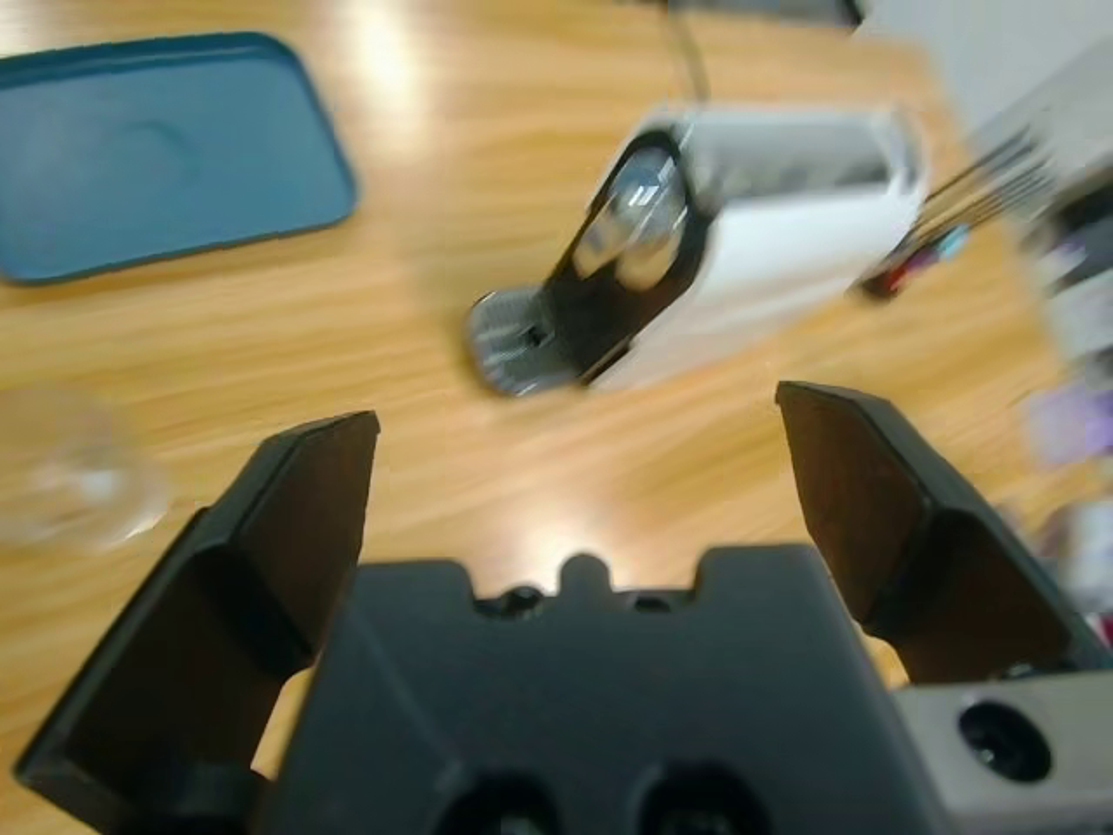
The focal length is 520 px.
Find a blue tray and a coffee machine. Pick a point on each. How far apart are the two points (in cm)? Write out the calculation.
Blue tray: at (166, 146), depth ≈ 35.7 cm
Coffee machine: at (766, 235), depth ≈ 27.4 cm
Difference across the image ≈ 40.1 cm
Depth difference = 35.7 - 27.4 = 8.3 cm
Total distance = √(difference across the image² + depth difference²) = √(40.1² + 8.3²) = 40.9 cm
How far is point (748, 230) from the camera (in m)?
0.27
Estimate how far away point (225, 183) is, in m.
0.37
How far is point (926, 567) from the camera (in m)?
0.08
